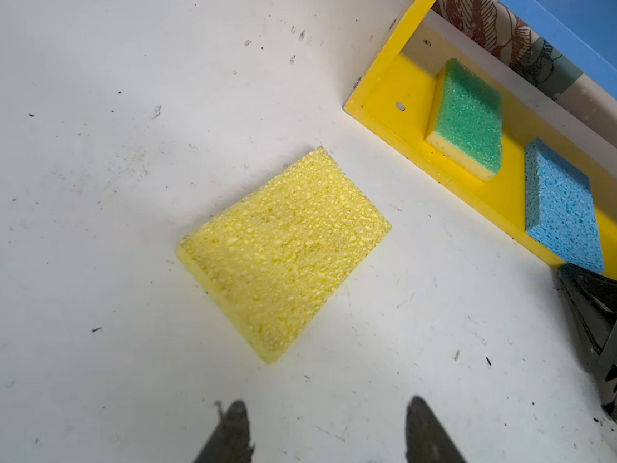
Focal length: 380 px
Quick check: if the gripper pushes 50 cm straight ahead, do the fingertips go beyond the green sponge at (463, 134)? (yes/no)
=> yes
Starting at the green sponge at (463, 134) in the picture, would you move down or up to reach the yellow sponge at (281, 248)?
=> down
compared to the blue sponge at (559, 206), is the yellow sponge at (281, 248) closer to or farther from the camera?
=> closer
Should the gripper move right or left so that it ends up closer to the green sponge at (463, 134)?
=> right
Would a person carrying the green sponge at (463, 134) over to the blue sponge at (559, 206) have to move it toward the right or the left side of the photo?
=> right
